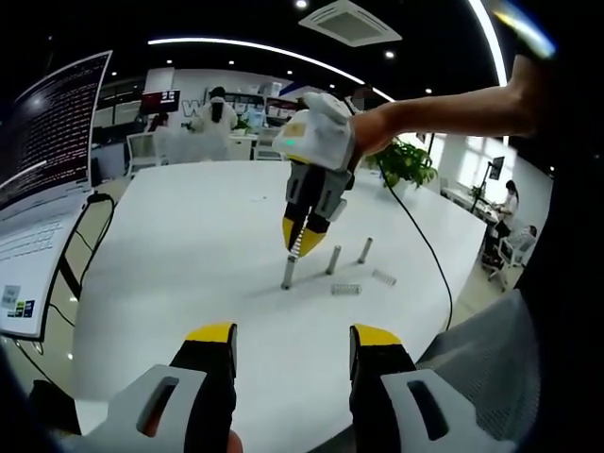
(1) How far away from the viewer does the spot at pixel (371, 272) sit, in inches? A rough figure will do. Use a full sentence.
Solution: In camera coordinates, the spot at pixel (371, 272) has a depth of 15 inches.
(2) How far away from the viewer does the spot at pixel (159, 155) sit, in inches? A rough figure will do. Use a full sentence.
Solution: In camera coordinates, the spot at pixel (159, 155) has a depth of 62 inches.
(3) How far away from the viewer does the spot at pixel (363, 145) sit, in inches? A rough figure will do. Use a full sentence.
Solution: In camera coordinates, the spot at pixel (363, 145) has a depth of 8 inches.
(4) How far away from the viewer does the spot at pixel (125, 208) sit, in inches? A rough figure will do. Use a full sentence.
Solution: In camera coordinates, the spot at pixel (125, 208) has a depth of 17 inches.
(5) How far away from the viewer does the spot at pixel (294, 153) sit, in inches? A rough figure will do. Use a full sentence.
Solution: In camera coordinates, the spot at pixel (294, 153) has a depth of 7 inches.
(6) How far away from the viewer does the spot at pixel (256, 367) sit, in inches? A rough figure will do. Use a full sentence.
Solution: In camera coordinates, the spot at pixel (256, 367) has a depth of 8 inches.
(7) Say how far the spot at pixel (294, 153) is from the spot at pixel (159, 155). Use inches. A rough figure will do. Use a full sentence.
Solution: The direct distance between the spot at pixel (294, 153) and the spot at pixel (159, 155) works out to 84 inches.
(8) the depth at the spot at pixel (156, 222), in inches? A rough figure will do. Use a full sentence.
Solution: The spot at pixel (156, 222) lies at roughly 16 inches from the camera.
